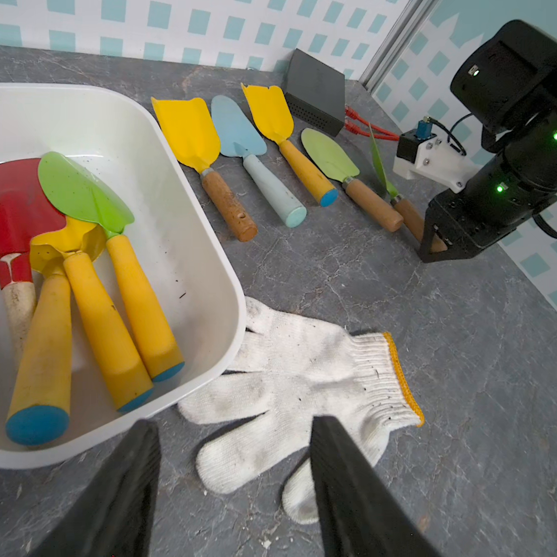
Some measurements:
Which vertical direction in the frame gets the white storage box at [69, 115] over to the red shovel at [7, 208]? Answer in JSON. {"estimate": "down"}
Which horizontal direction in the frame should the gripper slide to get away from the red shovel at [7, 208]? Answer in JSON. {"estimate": "right"}
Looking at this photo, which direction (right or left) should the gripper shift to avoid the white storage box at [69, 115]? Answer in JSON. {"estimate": "right"}
